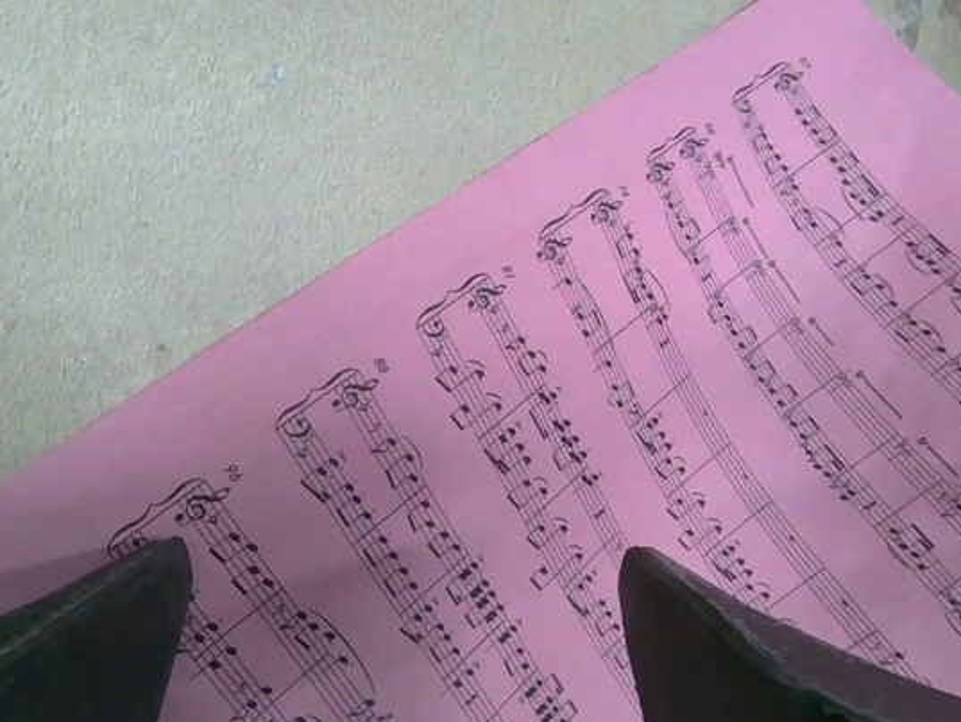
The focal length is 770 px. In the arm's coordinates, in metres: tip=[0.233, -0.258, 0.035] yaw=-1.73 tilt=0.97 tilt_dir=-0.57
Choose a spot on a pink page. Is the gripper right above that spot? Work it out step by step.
Pink page: pixel (700, 348)
Going straight down, the gripper lands at: (344, 544)
Error right in the picture ≈ 0.109 m
Error up in the picture ≈ 0.051 m
Picture right, in the arm's axes = (cos(yaw), sin(yaw)) = (cos(-1.73), sin(-1.73)) = (-0.159, -0.987)
Picture up, in the arm's axes = (-sin(yaw), cos(yaw)) = (0.987, -0.159)
Move = error right · picture right + error up · picture up = 0.109 · (-0.159, -0.987) + 0.051 · (0.987, -0.159) = (0.033, -0.116) m
Goal = tip + move = (0.233, -0.258) + (0.033, -0.116) = (0.266, -0.374) m
Length of the move = √(0.033² + (-0.116)²) = 0.121 m
Lined up (within 0.02 m)? 0.121 ≥ 0.02, so no
